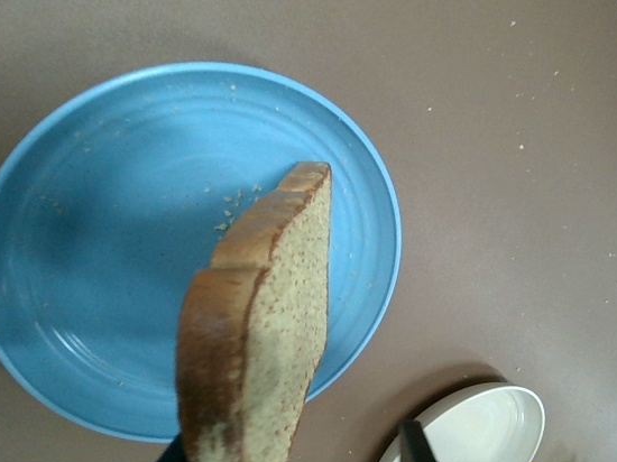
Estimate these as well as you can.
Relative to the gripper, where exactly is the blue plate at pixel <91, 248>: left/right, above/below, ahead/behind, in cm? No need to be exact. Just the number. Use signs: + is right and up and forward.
[-10, 7, 4]
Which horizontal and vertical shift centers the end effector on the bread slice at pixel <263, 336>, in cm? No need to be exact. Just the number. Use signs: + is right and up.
[-1, 5]
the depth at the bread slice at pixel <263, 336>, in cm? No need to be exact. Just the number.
10
